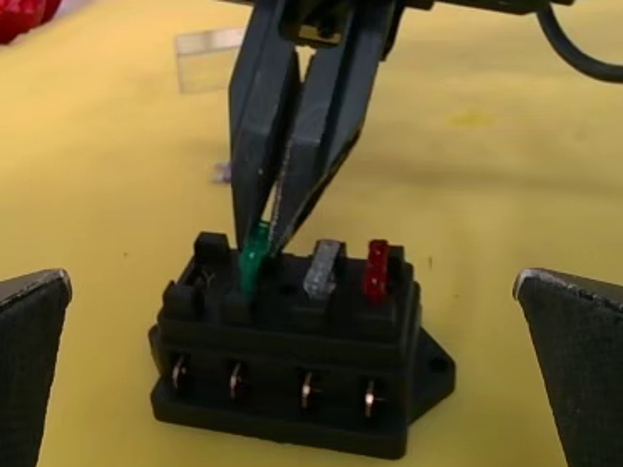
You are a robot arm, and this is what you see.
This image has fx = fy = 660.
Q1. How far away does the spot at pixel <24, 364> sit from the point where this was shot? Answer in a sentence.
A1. Looking through the camera, the spot at pixel <24, 364> is about 3.1 inches away.

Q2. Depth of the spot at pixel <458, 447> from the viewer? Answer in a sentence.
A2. The scene depth at the spot at pixel <458, 447> is 6.1 inches.

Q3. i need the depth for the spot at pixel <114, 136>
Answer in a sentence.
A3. The camera's distance to the spot at pixel <114, 136> comes out to 12.5 inches.

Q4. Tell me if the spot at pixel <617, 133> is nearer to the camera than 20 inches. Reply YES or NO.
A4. YES

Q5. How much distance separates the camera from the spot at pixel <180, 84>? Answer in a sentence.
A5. The distance between the lens and the spot at pixel <180, 84> is 14.5 inches.

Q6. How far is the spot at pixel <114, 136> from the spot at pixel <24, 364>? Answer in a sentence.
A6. The real-world distance between the spot at pixel <114, 136> and the spot at pixel <24, 364> is approximately 10.1 inches.

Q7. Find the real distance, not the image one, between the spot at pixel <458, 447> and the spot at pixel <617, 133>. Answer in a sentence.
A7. The direct distance between the spot at pixel <458, 447> and the spot at pixel <617, 133> works out to 7.1 inches.

